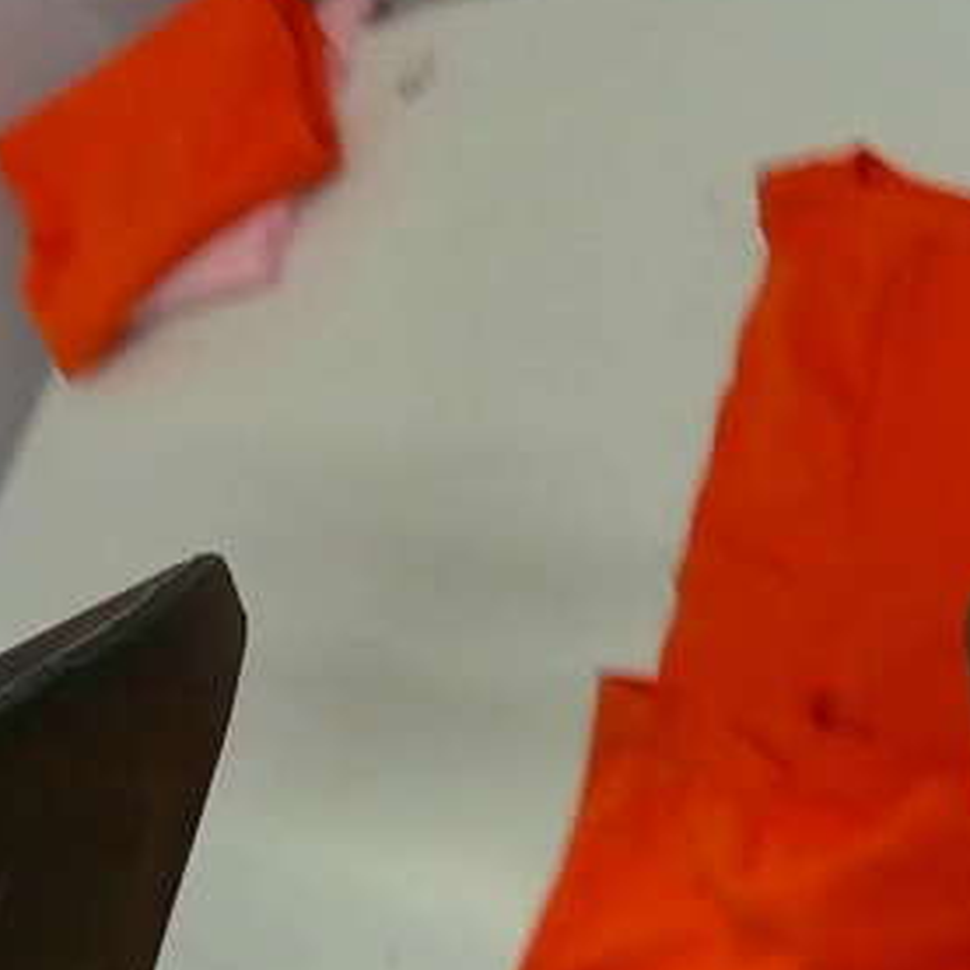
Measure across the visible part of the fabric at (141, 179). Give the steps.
Actual size ≈ 23.5 cm
Edge pixels: (24, 265), (324, 47)
Size in the image = √((324 - 24)² + (265 - 47)²) = 371 px
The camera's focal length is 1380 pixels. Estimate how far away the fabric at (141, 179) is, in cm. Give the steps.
Depth = focal length · actual size / size in the image = 1380 · 23.5 / 371 = 87.4 cm
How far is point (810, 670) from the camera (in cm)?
44.8
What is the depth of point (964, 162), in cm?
52.1
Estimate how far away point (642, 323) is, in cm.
58.6
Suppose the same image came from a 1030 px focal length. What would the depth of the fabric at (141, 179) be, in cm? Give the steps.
Depth = focal length · actual size / size in the image = 1030 · 23.5 / 371 = 65.2 cm
